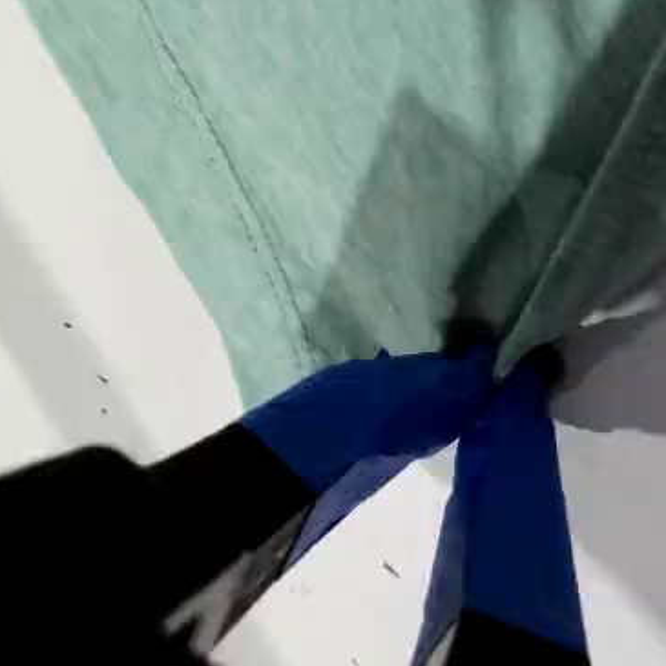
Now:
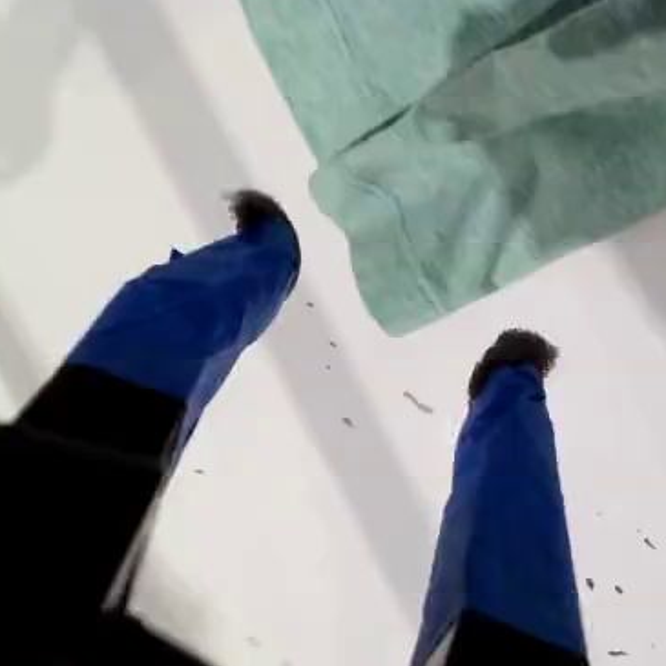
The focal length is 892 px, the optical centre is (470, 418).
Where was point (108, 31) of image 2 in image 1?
out of view
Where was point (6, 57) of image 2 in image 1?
out of view
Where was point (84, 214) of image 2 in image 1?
out of view
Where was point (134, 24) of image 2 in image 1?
out of view
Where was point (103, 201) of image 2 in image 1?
out of view
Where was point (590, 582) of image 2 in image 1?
out of view
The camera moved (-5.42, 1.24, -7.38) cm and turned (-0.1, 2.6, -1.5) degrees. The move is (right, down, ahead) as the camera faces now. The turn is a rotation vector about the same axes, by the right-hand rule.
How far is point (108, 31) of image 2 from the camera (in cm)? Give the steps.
In image 1: out of view, so can't triangulate
Depth ≈ 25.7 cm
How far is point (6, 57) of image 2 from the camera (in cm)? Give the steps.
In image 1: out of view, so can't triangulate
Depth ≈ 28.3 cm
